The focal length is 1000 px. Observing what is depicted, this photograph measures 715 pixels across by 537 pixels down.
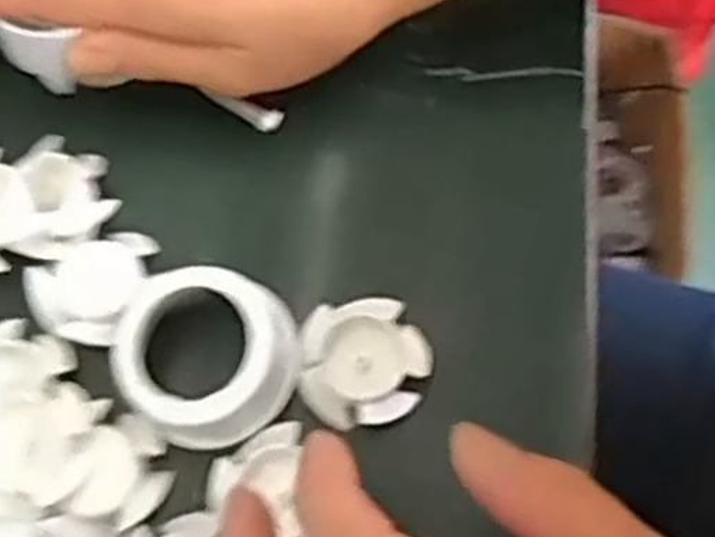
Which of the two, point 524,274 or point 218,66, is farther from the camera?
point 524,274

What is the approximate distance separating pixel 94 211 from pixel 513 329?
0.670 ft

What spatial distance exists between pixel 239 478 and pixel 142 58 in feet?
0.46

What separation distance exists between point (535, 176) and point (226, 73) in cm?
17.3

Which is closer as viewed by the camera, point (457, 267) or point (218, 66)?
point (218, 66)

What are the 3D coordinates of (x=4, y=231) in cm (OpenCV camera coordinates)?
(-11.4, -1.2, 32.7)

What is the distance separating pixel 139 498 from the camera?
0.31 meters

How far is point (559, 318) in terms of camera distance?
1.518ft

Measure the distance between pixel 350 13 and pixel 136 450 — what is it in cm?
15.5

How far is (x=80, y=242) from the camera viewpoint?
338mm

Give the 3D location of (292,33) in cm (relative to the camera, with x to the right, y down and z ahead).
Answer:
(-2.1, -7.8, 32.7)

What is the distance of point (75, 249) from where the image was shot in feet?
1.11

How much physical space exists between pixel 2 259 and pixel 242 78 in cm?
9.9

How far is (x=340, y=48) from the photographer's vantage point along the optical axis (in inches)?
13.16

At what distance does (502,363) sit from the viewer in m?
0.46

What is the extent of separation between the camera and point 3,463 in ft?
1.00

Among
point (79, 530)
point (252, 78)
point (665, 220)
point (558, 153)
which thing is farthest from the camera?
point (665, 220)

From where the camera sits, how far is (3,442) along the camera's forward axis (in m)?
0.31

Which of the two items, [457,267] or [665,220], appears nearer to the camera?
[457,267]

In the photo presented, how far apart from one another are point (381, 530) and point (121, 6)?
19.7 centimetres

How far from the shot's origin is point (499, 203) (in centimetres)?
45.6

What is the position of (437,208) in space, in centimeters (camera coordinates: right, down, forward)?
(3.6, -2.7, 45.2)

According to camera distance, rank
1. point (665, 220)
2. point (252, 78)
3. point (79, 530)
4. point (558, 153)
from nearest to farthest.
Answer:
point (79, 530), point (252, 78), point (558, 153), point (665, 220)
